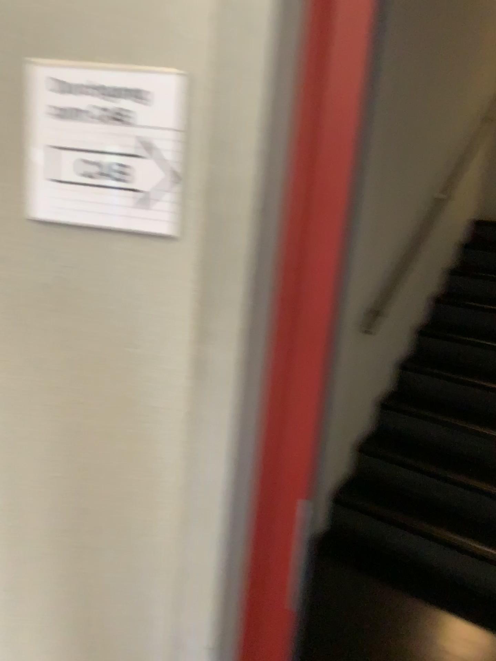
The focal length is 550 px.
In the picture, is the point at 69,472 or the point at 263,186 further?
the point at 69,472

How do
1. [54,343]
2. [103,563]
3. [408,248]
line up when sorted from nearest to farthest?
1. [54,343]
2. [103,563]
3. [408,248]

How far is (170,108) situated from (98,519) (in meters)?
0.64

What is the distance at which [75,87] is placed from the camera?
2.41 feet

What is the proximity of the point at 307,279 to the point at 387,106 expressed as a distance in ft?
5.52

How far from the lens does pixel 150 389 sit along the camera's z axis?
0.81 metres

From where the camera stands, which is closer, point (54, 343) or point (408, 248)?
point (54, 343)

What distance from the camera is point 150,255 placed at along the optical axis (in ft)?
2.54

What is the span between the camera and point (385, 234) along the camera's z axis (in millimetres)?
2459

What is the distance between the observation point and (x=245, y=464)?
810mm

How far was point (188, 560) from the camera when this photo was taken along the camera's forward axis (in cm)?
85

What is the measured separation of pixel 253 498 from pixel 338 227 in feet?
1.47

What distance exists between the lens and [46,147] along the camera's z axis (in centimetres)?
76

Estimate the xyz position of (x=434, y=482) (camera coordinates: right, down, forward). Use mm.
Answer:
(913, 780, 2676)

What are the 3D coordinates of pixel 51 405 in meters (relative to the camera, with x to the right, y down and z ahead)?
(-0.30, 0.13, 0.86)

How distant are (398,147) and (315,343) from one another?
1.83 m

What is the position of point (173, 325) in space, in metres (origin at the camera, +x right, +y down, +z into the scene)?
(-0.11, 0.00, 0.78)

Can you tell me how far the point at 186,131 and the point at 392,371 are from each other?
262cm

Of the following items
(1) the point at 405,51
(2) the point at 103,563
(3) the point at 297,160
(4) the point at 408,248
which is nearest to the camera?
(3) the point at 297,160

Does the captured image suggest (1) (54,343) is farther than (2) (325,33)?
Yes

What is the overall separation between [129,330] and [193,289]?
124 millimetres

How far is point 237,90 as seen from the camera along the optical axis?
0.69 metres

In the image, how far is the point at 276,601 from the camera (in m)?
0.96
